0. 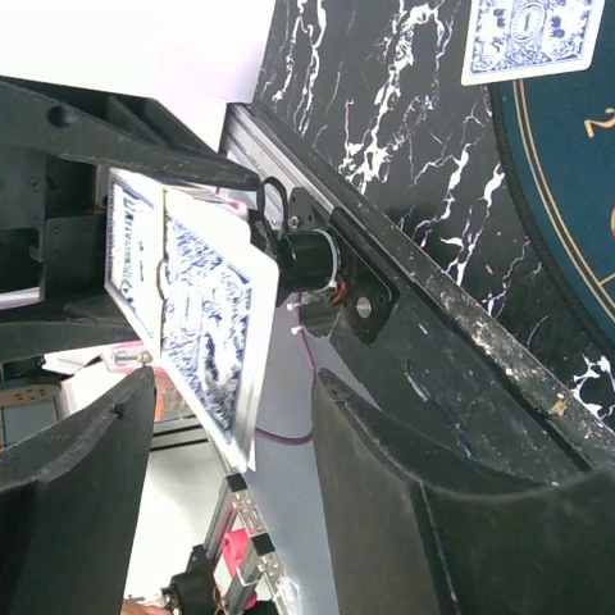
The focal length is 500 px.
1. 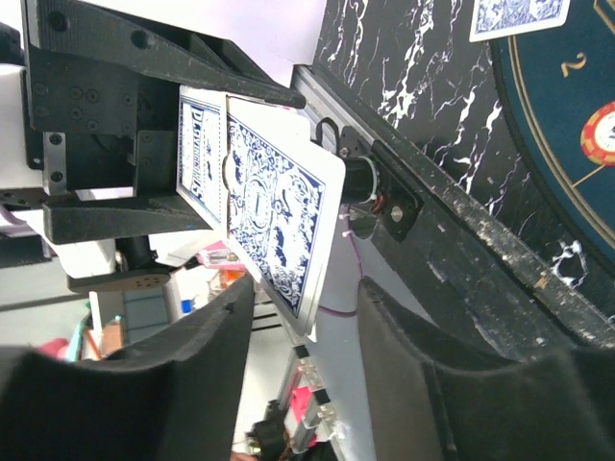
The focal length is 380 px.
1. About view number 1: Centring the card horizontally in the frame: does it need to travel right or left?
left
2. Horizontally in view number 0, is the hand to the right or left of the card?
left
